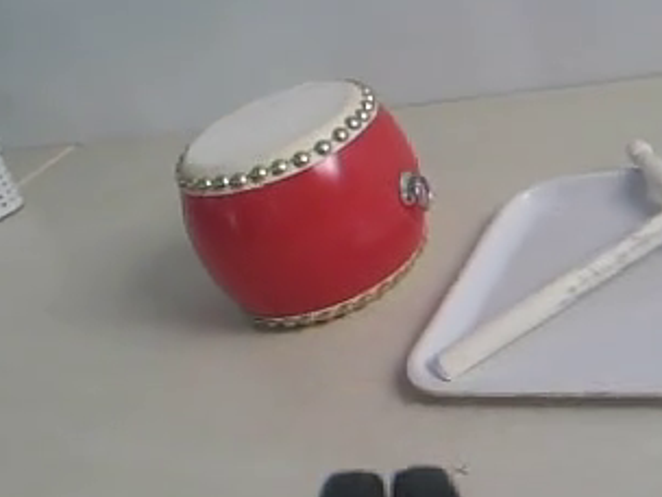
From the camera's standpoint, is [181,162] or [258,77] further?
[258,77]

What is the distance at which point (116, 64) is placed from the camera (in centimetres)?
105.6

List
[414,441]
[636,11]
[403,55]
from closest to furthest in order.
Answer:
1. [414,441]
2. [636,11]
3. [403,55]

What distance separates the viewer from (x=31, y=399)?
2.247ft

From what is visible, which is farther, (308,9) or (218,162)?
(308,9)

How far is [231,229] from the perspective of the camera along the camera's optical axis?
591 mm

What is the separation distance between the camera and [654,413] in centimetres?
44.6

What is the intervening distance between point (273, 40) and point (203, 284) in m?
0.279

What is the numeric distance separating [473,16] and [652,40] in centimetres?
13.5

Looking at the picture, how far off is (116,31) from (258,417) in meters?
0.574

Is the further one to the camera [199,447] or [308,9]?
[308,9]

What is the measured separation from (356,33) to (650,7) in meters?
0.246

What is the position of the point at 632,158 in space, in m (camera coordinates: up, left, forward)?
(0.052, -0.173, 0.610)

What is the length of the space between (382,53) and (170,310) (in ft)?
0.942

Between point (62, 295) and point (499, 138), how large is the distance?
347mm

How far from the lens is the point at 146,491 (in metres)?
0.545

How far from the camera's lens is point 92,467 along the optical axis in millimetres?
585

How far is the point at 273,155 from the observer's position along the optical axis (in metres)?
0.575

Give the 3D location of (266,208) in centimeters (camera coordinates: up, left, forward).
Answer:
(2.2, 3.4, 57.6)

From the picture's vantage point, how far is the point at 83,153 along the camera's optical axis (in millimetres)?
1133

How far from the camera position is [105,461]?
0.586 m

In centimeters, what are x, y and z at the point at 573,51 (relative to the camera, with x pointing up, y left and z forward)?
(14.2, -17.4, 76.6)

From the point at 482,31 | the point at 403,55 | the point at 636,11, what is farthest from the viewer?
the point at 403,55
